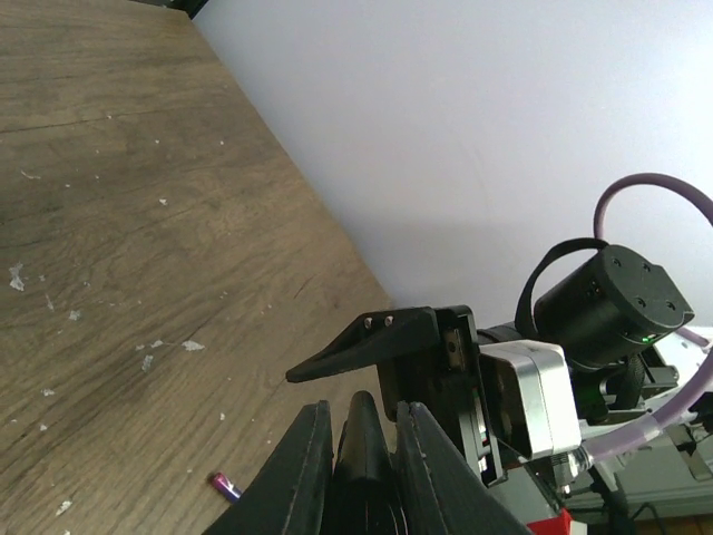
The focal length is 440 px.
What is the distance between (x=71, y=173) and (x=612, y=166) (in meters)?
0.713

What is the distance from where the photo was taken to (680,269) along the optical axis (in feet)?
2.295

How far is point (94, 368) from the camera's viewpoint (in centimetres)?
33.1

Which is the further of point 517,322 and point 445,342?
point 517,322

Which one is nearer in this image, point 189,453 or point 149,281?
point 189,453

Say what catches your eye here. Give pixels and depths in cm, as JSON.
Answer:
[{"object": "purple battery", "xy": [225, 486], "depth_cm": 36.6}, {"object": "remote", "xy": [367, 441], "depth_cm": 8.9}]

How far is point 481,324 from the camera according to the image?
837 millimetres

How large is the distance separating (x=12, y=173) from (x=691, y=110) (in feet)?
2.656

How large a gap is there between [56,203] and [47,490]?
228mm

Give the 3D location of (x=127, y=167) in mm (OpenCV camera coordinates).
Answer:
(-244, -108, 452)

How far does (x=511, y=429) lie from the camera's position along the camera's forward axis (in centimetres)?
19.2

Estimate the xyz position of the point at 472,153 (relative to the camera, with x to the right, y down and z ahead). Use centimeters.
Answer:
(18.5, -19.5, 72.1)

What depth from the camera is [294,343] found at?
1.748 ft

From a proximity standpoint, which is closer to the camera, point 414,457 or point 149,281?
point 414,457

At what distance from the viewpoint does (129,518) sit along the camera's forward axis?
302mm

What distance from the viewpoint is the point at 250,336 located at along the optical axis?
1.569 feet

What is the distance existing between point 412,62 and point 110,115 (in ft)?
1.479

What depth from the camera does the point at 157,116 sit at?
1.727ft
